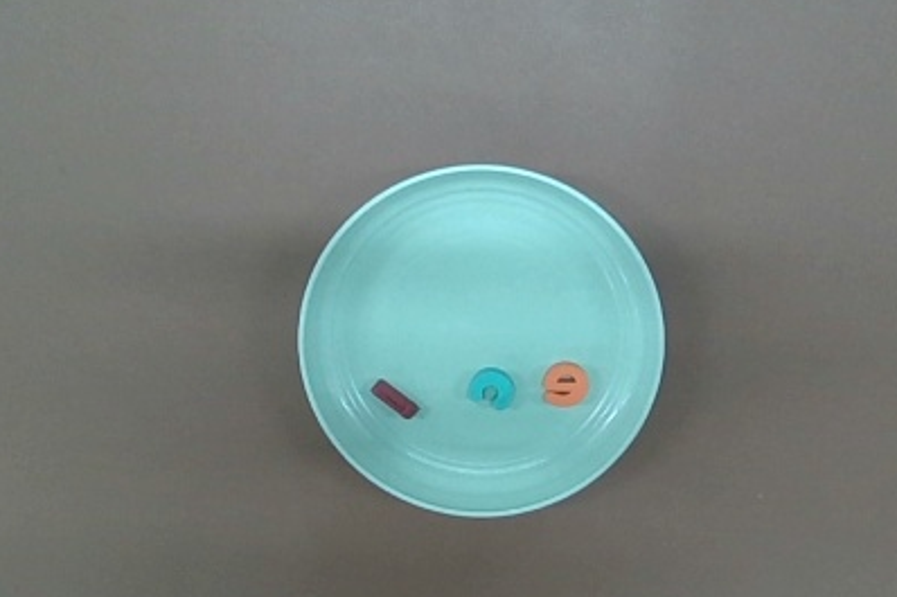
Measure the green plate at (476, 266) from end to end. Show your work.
Actual size ≈ 19.7 cm
Edge pixels: (354, 467), (608, 214)
Size in the image = √((608 - 354)² + (467 - 214)²) = 359 px
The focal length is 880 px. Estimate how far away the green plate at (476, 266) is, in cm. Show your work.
Depth = focal length × actual size / size in the image = 880 × 19.7 / 359 = 48.3 cm
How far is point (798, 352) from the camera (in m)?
0.499
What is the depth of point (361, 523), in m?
0.527
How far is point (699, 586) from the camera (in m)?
0.537
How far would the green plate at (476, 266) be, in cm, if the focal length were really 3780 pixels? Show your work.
Depth = focal length × actual size / size in the image = 3780 × 19.7 / 359 = 207.4 cm
